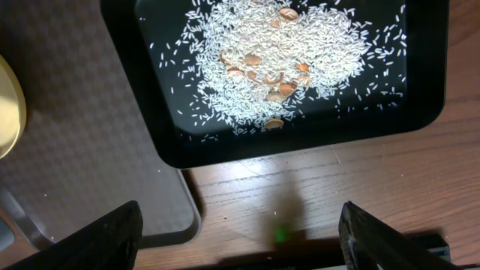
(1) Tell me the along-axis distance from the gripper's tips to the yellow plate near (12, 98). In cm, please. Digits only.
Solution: 21.9
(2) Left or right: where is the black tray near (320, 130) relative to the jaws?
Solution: right
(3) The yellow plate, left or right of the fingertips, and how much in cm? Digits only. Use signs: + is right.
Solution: -28.3
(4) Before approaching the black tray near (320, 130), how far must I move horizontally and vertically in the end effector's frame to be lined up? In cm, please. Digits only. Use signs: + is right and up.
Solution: [8.7, -3.3]
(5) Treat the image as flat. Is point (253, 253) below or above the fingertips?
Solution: below
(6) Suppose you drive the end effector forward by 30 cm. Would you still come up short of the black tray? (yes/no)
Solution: no
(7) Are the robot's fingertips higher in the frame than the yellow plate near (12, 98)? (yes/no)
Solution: no
